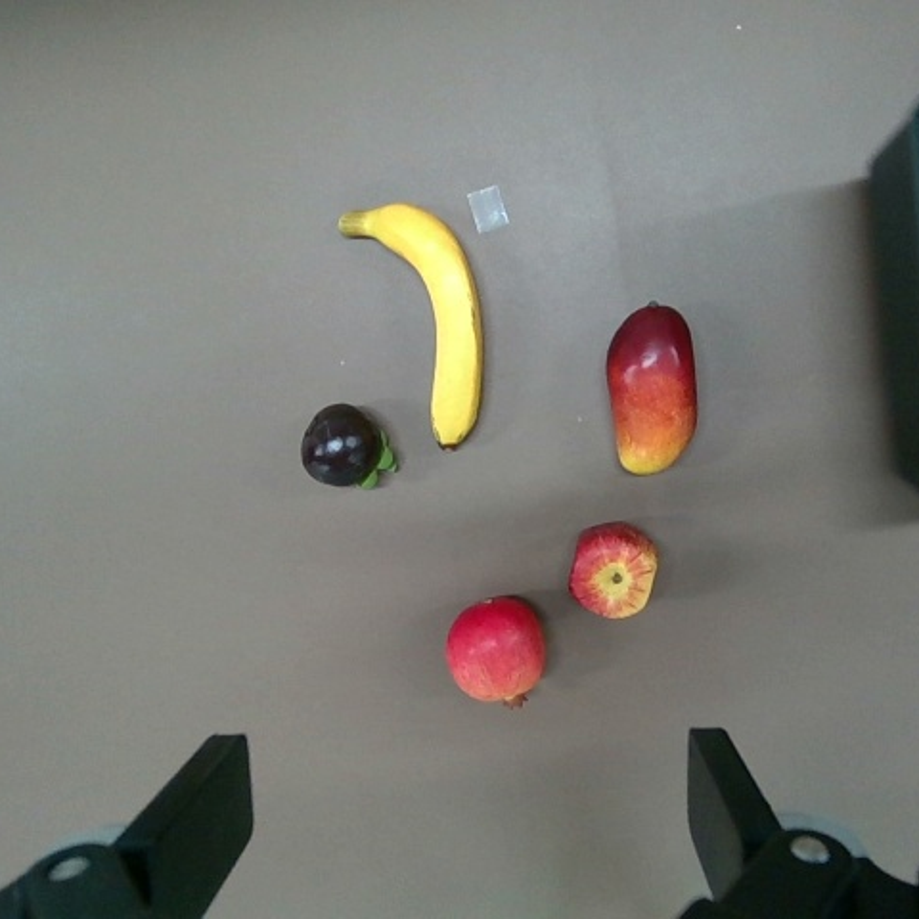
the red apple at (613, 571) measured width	0.06 meters
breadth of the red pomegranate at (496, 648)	0.07 meters
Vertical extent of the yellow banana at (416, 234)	0.03 meters
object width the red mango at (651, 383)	0.06 meters
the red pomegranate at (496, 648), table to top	0.06 meters
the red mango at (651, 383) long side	0.12 meters
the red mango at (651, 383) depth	0.51 meters
